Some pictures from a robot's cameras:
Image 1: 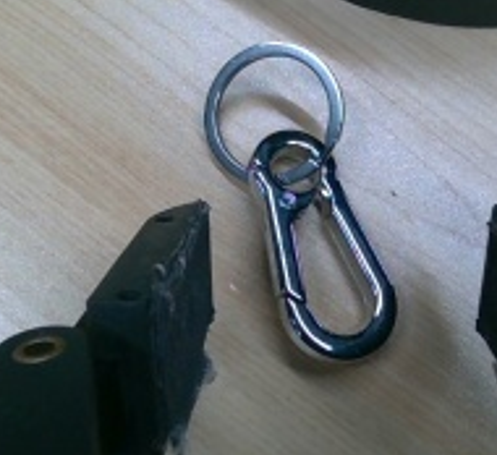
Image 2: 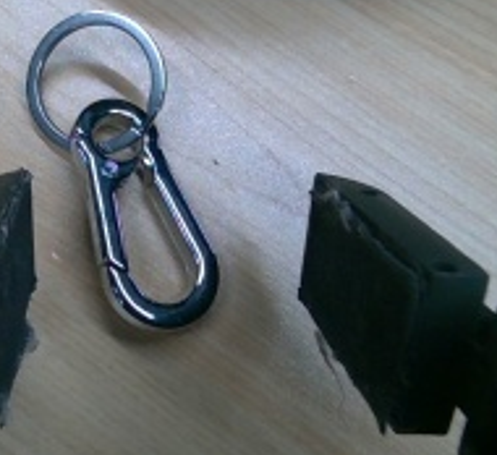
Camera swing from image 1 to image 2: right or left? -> Right.
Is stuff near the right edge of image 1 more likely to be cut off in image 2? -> No.
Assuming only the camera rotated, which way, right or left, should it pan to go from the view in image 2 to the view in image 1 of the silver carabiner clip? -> Left.
